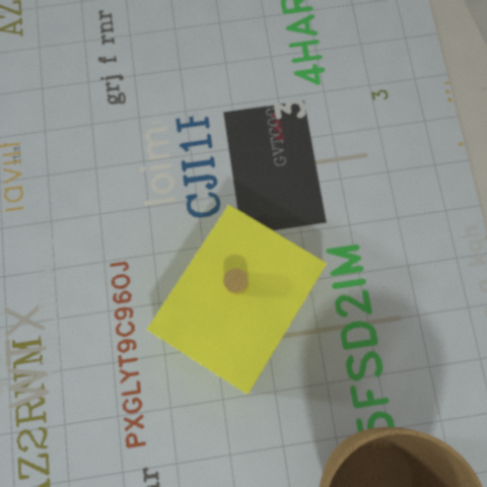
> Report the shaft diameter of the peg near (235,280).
About 0.6 inches
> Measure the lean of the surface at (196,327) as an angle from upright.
About 90 deg
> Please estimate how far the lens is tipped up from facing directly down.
About 13 deg
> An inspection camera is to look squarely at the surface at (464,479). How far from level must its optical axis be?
About 4 deg
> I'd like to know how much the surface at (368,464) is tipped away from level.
About 0 deg
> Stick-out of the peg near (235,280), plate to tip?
About 0.5 inches
